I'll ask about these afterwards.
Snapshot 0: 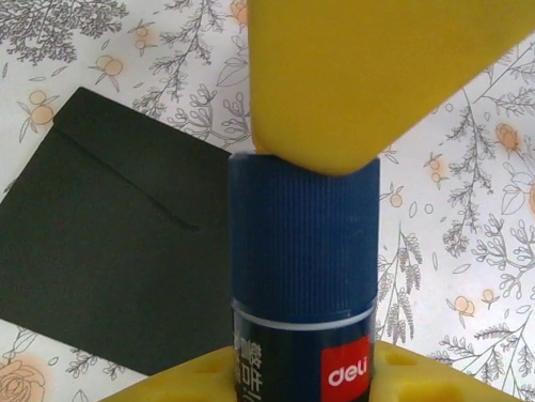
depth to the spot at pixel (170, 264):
22 cm
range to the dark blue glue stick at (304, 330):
6 cm
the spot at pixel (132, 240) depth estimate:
22 cm
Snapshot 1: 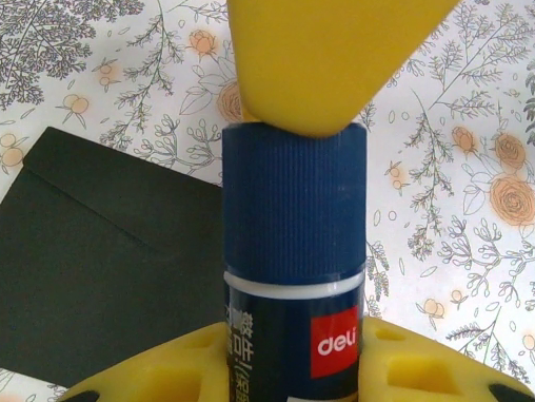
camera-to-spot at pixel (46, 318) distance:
21 cm
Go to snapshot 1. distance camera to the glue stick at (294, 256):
6 cm
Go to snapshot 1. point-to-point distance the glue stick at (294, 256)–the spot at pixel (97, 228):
19 cm
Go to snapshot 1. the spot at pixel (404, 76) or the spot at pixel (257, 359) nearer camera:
The spot at pixel (257, 359)
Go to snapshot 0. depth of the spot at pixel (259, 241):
6 cm
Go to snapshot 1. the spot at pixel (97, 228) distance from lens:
23 cm
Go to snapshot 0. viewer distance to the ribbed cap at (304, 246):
6 cm
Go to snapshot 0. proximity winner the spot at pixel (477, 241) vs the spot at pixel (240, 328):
The spot at pixel (240, 328)
